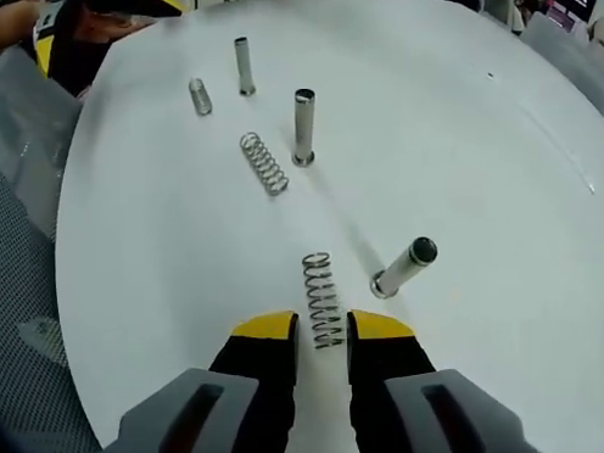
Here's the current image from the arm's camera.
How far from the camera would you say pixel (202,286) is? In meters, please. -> 0.143 meters
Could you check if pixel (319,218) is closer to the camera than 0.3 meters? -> yep
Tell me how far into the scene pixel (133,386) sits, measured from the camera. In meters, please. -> 0.110 meters
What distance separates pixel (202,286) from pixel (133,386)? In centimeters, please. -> 8.6 centimeters
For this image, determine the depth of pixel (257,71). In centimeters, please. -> 24.6 centimeters
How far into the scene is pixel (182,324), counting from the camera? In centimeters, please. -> 13.2 centimeters
